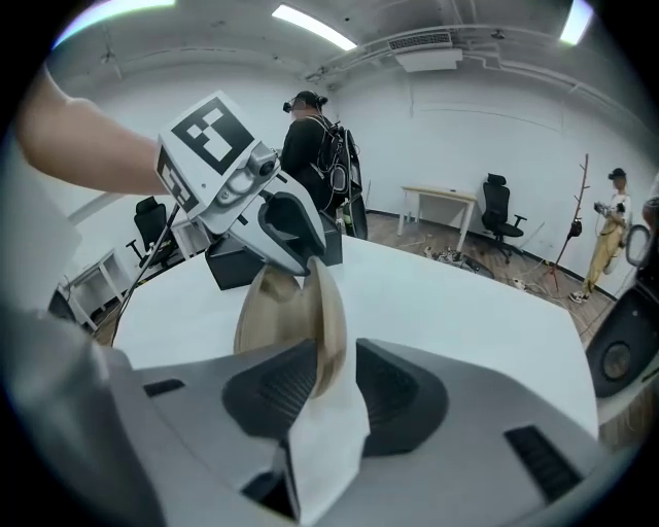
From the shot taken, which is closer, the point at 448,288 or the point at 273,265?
the point at 273,265

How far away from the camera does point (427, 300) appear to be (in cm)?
24.5

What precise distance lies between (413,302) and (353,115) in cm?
413.4

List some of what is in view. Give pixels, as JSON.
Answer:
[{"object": "white cloth", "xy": [323, 443]}, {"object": "lid", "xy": [321, 308]}]

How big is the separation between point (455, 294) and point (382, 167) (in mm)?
3492

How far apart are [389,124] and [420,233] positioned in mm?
2253

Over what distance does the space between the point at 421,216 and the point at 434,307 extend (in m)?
3.322

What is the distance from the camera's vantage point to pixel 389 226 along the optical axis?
9.142 feet

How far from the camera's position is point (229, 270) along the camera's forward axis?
0.242 metres

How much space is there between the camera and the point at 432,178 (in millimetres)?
2410

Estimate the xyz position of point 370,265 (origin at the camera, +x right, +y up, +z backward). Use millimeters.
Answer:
(81, -10, -339)

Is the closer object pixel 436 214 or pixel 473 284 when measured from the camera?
pixel 473 284

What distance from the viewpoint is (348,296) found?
26.5 cm

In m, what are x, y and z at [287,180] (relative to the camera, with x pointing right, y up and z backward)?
(-0.056, 0.098, -0.175)

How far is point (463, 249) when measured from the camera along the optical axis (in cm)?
191.8

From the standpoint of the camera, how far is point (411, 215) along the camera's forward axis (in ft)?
10.004

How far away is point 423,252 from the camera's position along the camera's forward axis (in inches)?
76.32

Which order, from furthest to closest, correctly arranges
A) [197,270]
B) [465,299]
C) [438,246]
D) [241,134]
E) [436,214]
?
[436,214], [438,246], [197,270], [465,299], [241,134]
